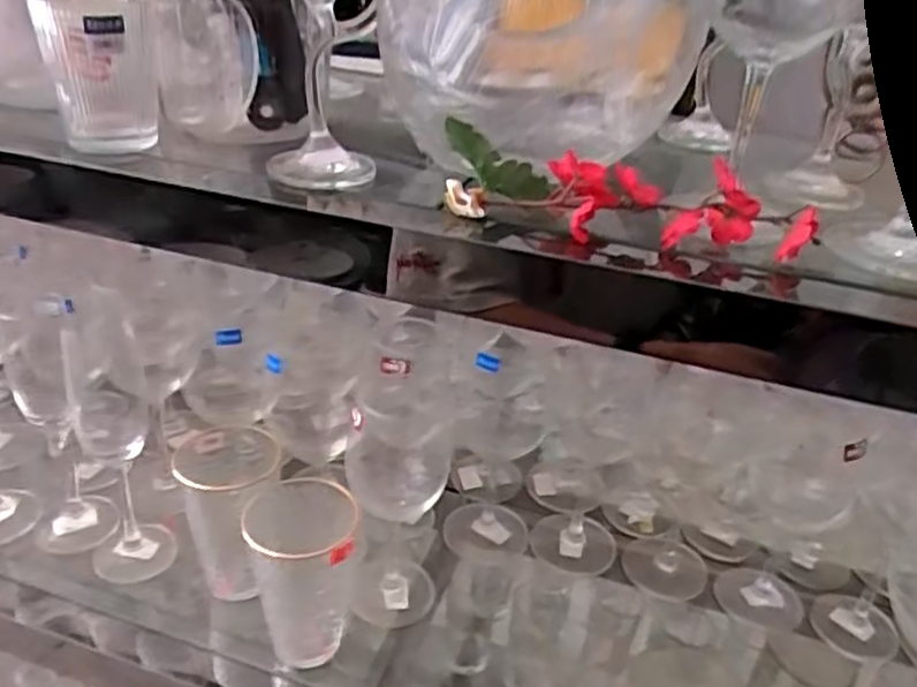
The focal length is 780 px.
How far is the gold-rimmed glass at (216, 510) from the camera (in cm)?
64.3
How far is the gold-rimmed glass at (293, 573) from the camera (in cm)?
58.9
